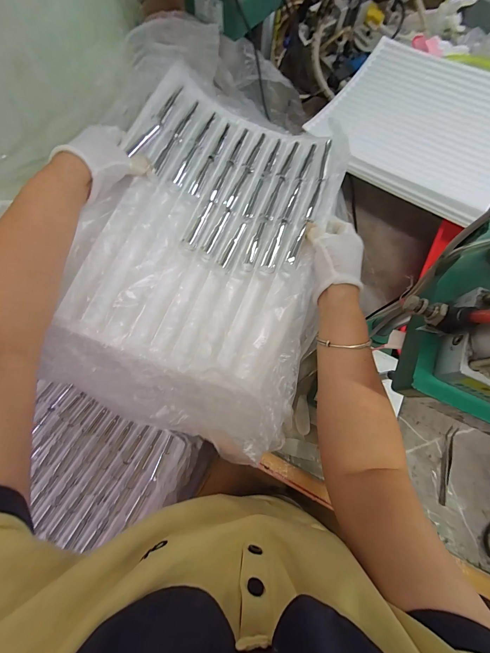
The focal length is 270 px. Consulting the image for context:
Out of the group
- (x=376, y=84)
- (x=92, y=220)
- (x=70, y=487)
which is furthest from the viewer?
(x=376, y=84)

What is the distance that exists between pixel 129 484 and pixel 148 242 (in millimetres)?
428

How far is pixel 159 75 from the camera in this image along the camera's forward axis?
0.41m

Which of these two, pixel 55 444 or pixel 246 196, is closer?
pixel 246 196

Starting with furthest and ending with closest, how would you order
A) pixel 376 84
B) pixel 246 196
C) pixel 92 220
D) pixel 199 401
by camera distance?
pixel 376 84
pixel 246 196
pixel 92 220
pixel 199 401

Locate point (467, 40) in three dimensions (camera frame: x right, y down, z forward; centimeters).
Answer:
(56.3, -72.3, 67.8)

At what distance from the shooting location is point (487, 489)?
0.43 m

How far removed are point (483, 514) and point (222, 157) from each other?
0.69 meters

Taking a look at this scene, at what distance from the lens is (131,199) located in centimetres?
36.6

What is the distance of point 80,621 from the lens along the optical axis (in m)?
0.15

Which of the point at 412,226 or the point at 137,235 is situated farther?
the point at 412,226

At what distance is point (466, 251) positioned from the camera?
246 mm

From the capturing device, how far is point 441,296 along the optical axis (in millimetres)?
240

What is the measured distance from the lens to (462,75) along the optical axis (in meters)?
0.53

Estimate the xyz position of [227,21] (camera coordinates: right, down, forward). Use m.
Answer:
(-0.024, -0.410, 0.361)

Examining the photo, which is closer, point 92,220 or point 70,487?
point 92,220

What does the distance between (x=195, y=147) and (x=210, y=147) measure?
0.078 feet

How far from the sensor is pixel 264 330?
0.30m

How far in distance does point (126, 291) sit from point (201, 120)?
0.31 m

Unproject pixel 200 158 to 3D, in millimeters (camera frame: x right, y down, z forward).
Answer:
(-69, -263, 419)

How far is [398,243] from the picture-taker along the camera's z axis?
1.804ft

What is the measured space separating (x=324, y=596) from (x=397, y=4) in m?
1.11

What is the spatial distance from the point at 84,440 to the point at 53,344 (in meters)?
0.28
